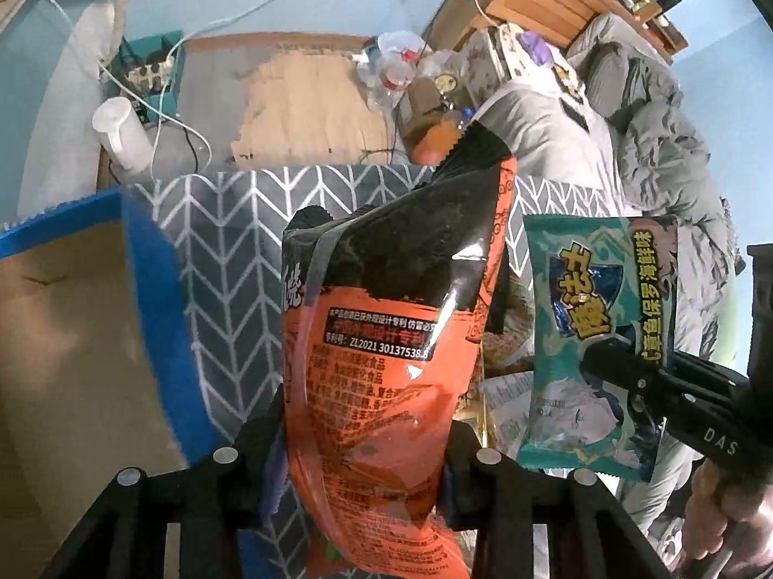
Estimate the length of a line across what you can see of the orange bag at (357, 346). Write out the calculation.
True size ≈ 4.9 cm
Opposite edges: (283, 338), (475, 360)
Apparent size = √((475 - 283)² + (360 - 338)²) = 193 px
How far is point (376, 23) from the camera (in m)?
0.940
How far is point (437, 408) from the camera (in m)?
0.071
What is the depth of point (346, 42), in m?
1.027
